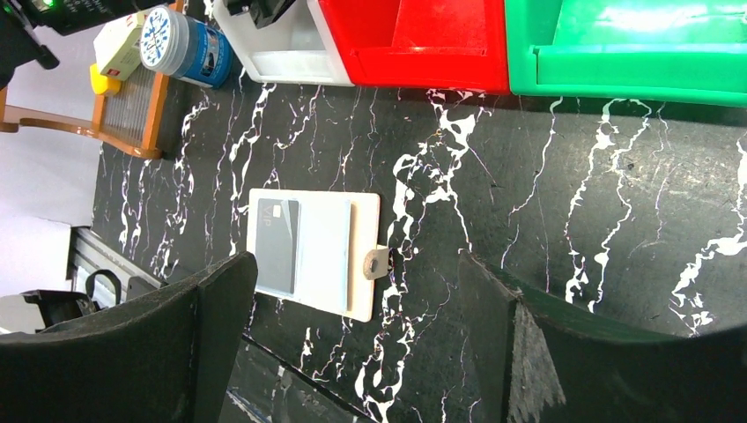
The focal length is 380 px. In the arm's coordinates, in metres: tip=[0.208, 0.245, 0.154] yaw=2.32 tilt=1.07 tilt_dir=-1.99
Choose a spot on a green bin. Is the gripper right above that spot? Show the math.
Green bin: pixel (629, 48)
Going straight down, the gripper lands at: (480, 250)
Error right in the image ≈ 0.092 m
Error up in the image ≈ 0.097 m
Image right, in the arm's axes = (cos(yaw), sin(yaw)) = (cos(2.32), sin(2.32)) = (-0.681, 0.732)
Image up, in the arm's axes = (-sin(yaw), cos(yaw)) = (-0.732, -0.681)
Move = error right × image right + error up × image up = 0.092 × (-0.681, 0.732) + 0.097 × (-0.732, -0.681) = (-0.134, 0.001) m
New position = tip + move = (0.208, 0.245) + (-0.134, 0.001) = (0.074, 0.246) m
Distance to move = √((-0.134)² + 0.001²) = 0.134 m
Lined up (within 0.02 m)? 0.134 ≥ 0.02, so no
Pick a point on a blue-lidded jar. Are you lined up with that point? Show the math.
Blue-lidded jar: pixel (185, 48)
Going straight down, the gripper lands at: (480, 250)
Error right in the image ≈ -0.273 m
Error up in the image ≈ 0.201 m
Image right, in the arm's axes = (cos(yaw), sin(yaw)) = (cos(2.32), sin(2.32)) = (-0.681, 0.732)
Image up, in the arm's axes = (-sin(yaw), cos(yaw)) = (-0.732, -0.681)
Move = error right × image right + error up × image up = -0.273 × (-0.681, 0.732) + 0.201 × (-0.732, -0.681) = (0.039, -0.337) m
New position = tip + move = (0.208, 0.245) + (0.039, -0.337) = (0.247, -0.092) m
Distance to move = √(0.039² + (-0.337)²) = 0.339 m
Lined up (within 0.02 m)? 0.339 ≥ 0.02, so no
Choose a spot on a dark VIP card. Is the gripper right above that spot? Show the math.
Dark VIP card: pixel (276, 248)
Going straight down, the gripper lands at: (480, 250)
Error right in the image ≈ -0.192 m
Error up in the image ≈ 0.001 m
Image right, in the arm's axes = (cos(yaw), sin(yaw)) = (cos(2.32), sin(2.32)) = (-0.681, 0.732)
Image up, in the arm's axes = (-sin(yaw), cos(yaw)) = (-0.732, -0.681)
Move = error right × image right + error up × image up = -0.192 × (-0.681, 0.732) + 0.001 × (-0.732, -0.681) = (0.130, -0.141) m
New position = tip + move = (0.208, 0.245) + (0.130, -0.141) = (0.338, 0.104) m
Distance to move = √(0.130² + (-0.141)²) = 0.192 m
Lined up (within 0.02 m)? 0.192 ≥ 0.02, so no
